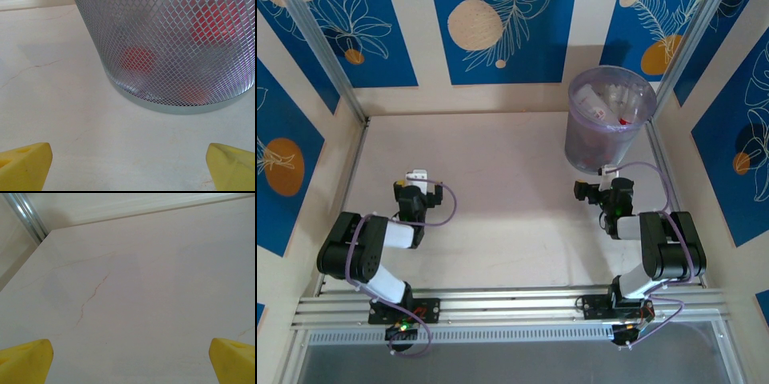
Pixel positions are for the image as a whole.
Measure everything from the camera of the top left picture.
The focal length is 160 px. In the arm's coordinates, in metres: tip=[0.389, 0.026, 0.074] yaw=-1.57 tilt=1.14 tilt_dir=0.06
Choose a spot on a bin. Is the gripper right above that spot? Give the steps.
Bin: at (159, 39)
Spot straight below the gripper: (136, 173)
Offset right in the picture ≈ 0.024 m
Offset up in the picture ≈ 0.060 m
Picture right, in the arm's axes = (cos(yaw), sin(yaw)) = (cos(-1.57), sin(-1.57)) = (0.001, -1.000)
Picture up, in the arm's axes = (-sin(yaw), cos(yaw)) = (1.000, 0.001)
Move = offset right × picture right + offset up × picture up = 0.024 × (0.001, -1.000) + 0.060 × (1.000, 0.001) = (0.060, -0.024) m
Goal = tip + move = (0.389, 0.026) + (0.060, -0.024) = (0.449, 0.002) m
Distance to move = √(0.060² + (-0.024)²) = 0.065 m
Lined up (within 0.02 m)? 0.065 ≥ 0.02, so no
